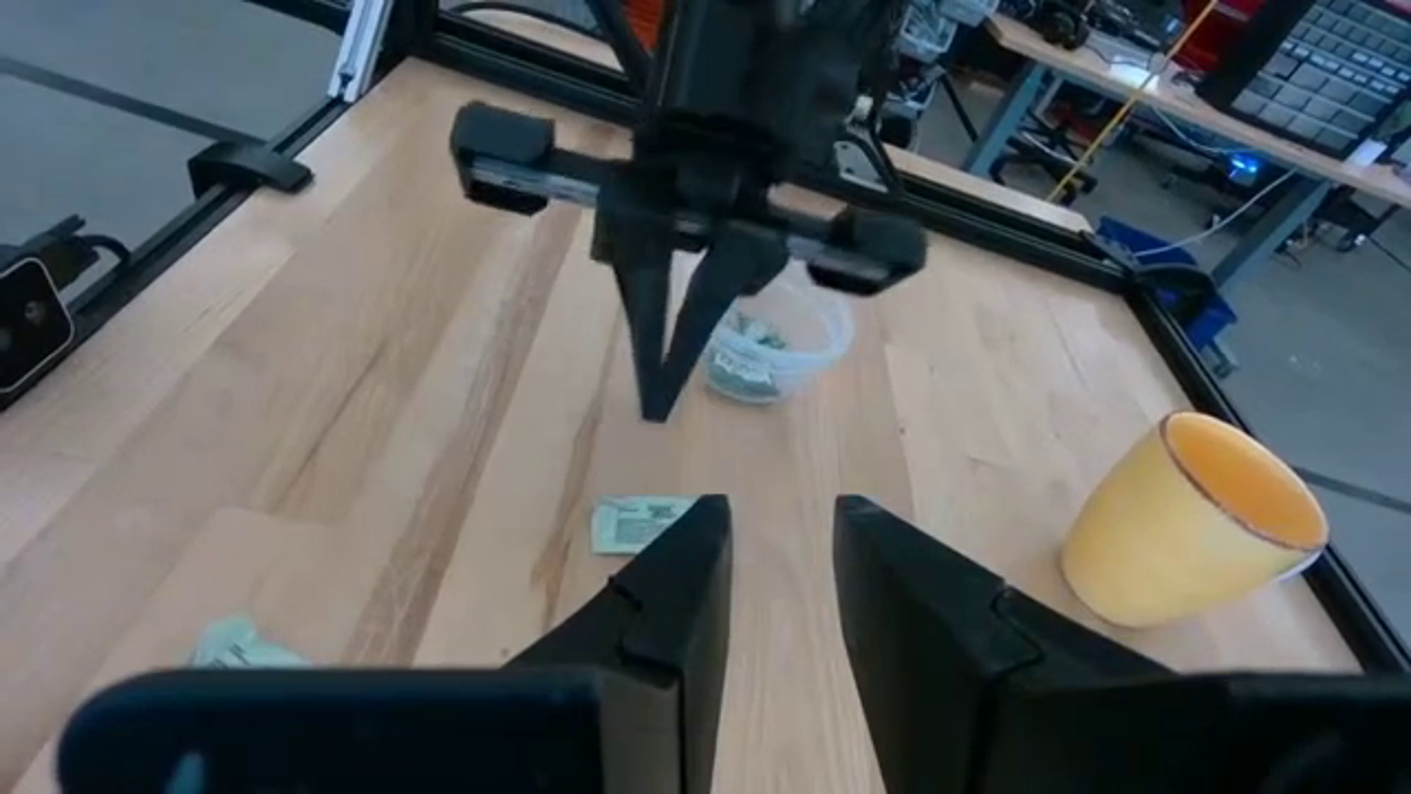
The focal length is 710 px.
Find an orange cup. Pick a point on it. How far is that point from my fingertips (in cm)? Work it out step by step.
Where the fingertips would meet: at (781, 523), depth ≈ 10.9 cm
Orange cup: at (1202, 521), depth ≈ 33.0 cm
Ahead = object depth - fingertip depth = 33.0 - 10.9 = 22.1 cm
Right of the fingertips ≈ 21.9 cm
Down from the fingertips ≈ 3.7 cm
Straight-line distance = sqrt(ahead^2 + right^2 + down^2) = sqrt(22.1^2 + 21.9^2 + 3.7^2) = 31.3 cm
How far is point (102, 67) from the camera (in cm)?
191.0
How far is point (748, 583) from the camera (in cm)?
33.8
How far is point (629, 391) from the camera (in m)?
0.40
